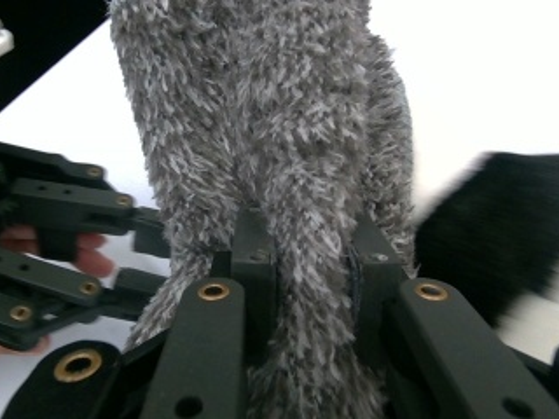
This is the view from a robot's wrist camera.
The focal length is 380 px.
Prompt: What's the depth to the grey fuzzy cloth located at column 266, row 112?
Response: I'd estimate 0.089 m.

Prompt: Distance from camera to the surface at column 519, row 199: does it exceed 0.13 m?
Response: yes

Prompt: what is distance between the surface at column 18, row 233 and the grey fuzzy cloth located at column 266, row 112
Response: 0.146 m or so.

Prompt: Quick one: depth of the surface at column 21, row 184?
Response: It's about 0.159 m away.

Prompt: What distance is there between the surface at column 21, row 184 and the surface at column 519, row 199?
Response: Somewhere around 0.243 m.

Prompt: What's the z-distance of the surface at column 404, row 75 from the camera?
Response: Close to 0.267 m.

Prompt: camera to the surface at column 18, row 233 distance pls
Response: Maybe 0.170 m.

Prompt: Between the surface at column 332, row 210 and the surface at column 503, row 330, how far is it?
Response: About 0.146 m apart.

